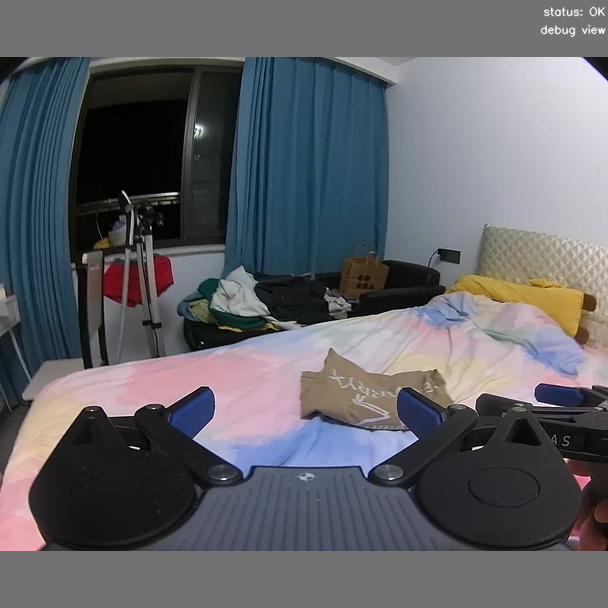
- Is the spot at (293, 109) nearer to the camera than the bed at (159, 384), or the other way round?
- Of the spot at (293, 109) and the bed at (159, 384), the one nearer the lens is the bed at (159, 384).
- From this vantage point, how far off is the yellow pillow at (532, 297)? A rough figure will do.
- In this image, the depth of the yellow pillow at (532, 297) is roughly 1.0 m.
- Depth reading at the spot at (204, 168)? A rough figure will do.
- The spot at (204, 168) lies at roughly 1.7 m from the camera.
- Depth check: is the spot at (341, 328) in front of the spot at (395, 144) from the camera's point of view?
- Yes.
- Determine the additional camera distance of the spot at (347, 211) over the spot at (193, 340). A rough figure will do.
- Measured from the camera, the spot at (347, 211) sits behind the spot at (193, 340) by 0.7 m.
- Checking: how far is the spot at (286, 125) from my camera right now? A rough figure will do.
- The spot at (286, 125) has a depth from the camera of 1.7 m.
